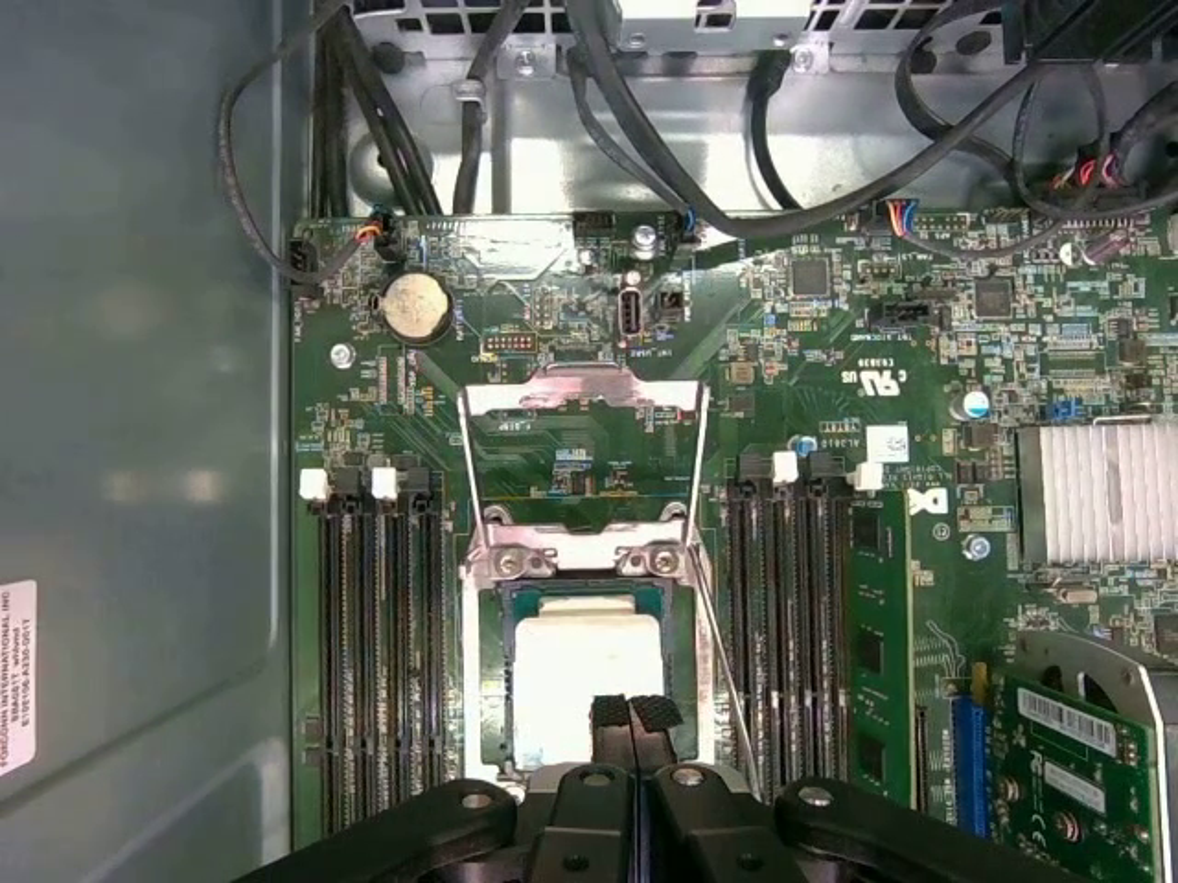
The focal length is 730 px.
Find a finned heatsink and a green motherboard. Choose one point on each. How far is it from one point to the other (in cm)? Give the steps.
Finned heatsink: pixel (1097, 492), depth ≈ 21.8 cm
Green motherboard: pixel (877, 580), depth ≈ 20.2 cm
Difference in the image plane ≈ 7.7 cm
Depth difference = 21.8 − 20.2 = 1.6 cm
Total distance = √(difference in the image plane² + depth difference²) = √(7.7² + 1.6²) = 7.9 cm
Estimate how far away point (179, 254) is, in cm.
16.8
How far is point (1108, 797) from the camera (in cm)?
16.3
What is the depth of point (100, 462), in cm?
13.9
